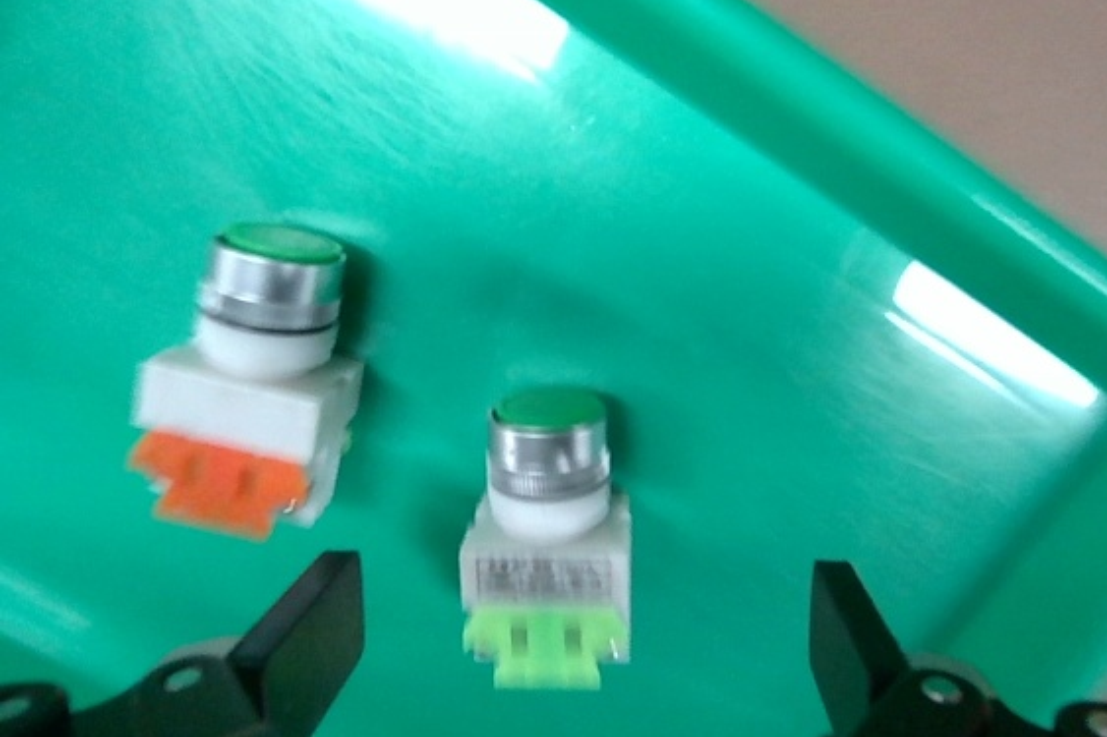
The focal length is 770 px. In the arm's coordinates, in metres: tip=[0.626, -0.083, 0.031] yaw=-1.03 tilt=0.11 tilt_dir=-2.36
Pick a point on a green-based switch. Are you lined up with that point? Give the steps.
Green-based switch: at (545, 545)
Where the gripper would land: (587, 597)
Gap right in the image ~ -0.009 m
Gap up in the image ~ 0.011 m
Image right, in the arm's axes = (cos(yaw), sin(yaw)) = (cos(-1.03), sin(-1.03)) = (0.515, -0.857)
Image up, in the arm's axes = (-sin(yaw), cos(yaw)) = (0.857, 0.515)
Move = gap right * image right + gap up * image up = -0.009 * (0.515, -0.857) + 0.011 * (0.857, 0.515) = (0.005, 0.013) m
Goal = tip + move = (0.626, -0.083) + (0.005, 0.013) = (0.631, -0.070) m
Length of the move = sqrt(0.005**2 + 0.013**2) = 0.014 m
Lined up (within 0.02 m)? 0.014 < 0.02, so yes
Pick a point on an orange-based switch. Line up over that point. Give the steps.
Orange-based switch: at (246, 384)
Where the gripper would land: (587, 597)
Gap right in the image ~ -0.068 m
Gap up in the image ~ 0.049 m
Image right, in the arm's axes = (cos(yaw), sin(yaw)) = (cos(-1.03), sin(-1.03)) = (0.515, -0.857)
Image up, in the arm's axes = (-sin(yaw), cos(yaw)) = (0.857, 0.515)
Move = gap right * image right + gap up * image up = -0.068 * (0.515, -0.857) + 0.049 * (0.857, 0.515) = (0.007, 0.084) m
Goal = tip + move = (0.626, -0.083) + (0.007, 0.084) = (0.633, 0.001) m
Length of the move = sqrt(0.007**2 + 0.084**2) = 0.084 m
Lined up already (within 0.02 m)? 0.084 >= 0.02, so no
